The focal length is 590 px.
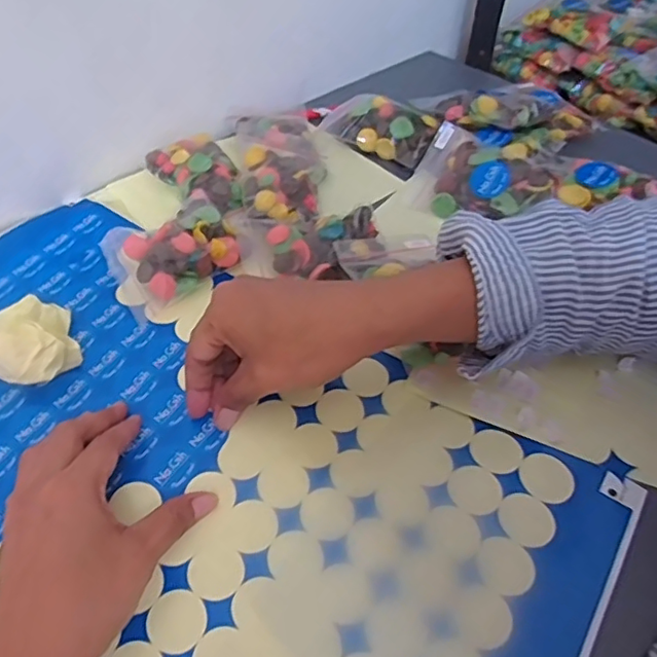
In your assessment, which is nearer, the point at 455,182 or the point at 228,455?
the point at 228,455

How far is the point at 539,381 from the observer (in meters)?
0.387

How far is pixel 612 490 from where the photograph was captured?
34.6cm

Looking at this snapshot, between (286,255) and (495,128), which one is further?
(495,128)

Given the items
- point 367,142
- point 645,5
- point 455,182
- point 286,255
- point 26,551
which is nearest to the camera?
point 26,551

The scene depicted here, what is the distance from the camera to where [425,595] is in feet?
0.993

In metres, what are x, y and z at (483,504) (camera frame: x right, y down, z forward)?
(0.086, 0.098, 0.336)

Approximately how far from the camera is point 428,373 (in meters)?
0.390

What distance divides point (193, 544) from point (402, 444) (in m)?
0.134

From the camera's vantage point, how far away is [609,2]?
75.6 centimetres

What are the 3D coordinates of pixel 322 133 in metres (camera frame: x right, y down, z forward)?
(-0.007, -0.189, 0.572)

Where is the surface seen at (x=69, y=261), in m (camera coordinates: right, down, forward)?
(-0.204, -0.053, 0.449)

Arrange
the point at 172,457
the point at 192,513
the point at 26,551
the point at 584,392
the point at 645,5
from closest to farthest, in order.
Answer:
the point at 26,551
the point at 192,513
the point at 172,457
the point at 584,392
the point at 645,5

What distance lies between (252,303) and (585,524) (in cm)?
21.6

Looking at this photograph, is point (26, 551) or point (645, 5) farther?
point (645, 5)

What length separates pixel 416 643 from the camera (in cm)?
28.9

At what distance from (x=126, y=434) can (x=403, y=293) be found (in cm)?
17.6

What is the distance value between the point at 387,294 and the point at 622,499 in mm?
179

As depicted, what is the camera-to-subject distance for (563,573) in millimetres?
314

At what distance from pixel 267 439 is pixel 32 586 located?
0.153 m

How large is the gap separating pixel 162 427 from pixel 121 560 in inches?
4.06

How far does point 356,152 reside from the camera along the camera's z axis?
1.831 feet

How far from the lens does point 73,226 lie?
1.553 ft
